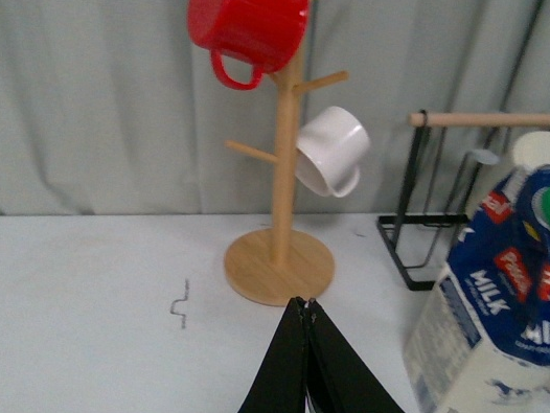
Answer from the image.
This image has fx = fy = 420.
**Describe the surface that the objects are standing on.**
A white tabletop

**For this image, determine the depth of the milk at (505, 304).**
Around 26.4 cm

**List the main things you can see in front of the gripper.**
There is a red mug and a white mug on a stand with pegs, a carton of milk, and a black rack with a wooden bar, with a grey curtain behind them.

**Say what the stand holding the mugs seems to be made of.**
The stand seems to be made of light-coloured wood.

